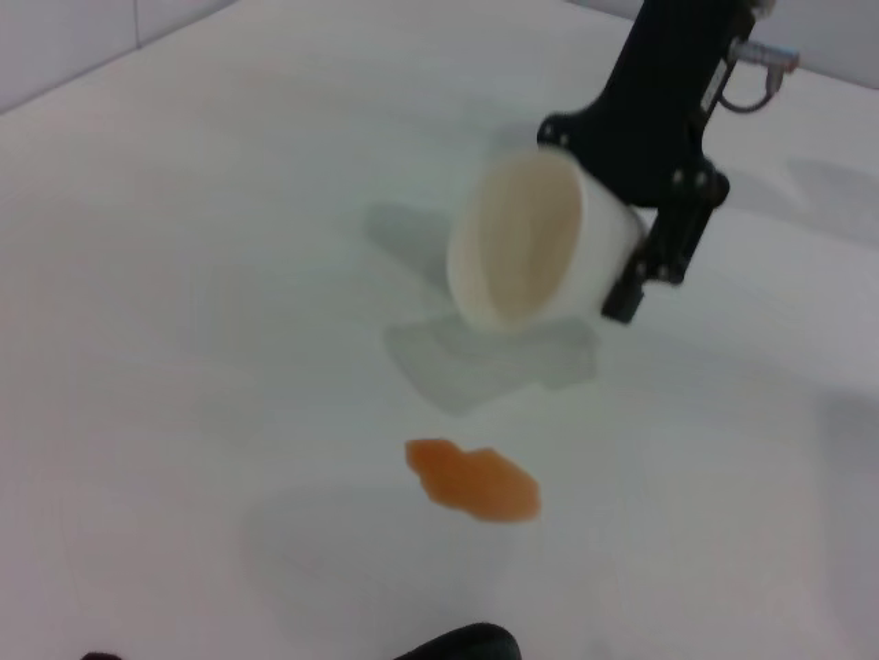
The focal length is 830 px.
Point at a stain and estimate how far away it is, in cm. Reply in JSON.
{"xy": [474, 481], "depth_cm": 35.3}
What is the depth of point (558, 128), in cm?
38.0
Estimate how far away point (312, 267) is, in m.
0.45
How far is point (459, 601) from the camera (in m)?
0.31
